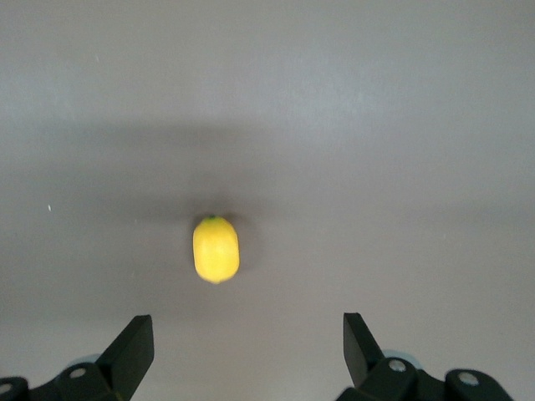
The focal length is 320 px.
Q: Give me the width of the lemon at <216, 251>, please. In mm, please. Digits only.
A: 58
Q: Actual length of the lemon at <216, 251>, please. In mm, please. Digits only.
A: 89
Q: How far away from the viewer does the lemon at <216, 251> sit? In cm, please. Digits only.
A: 40.7
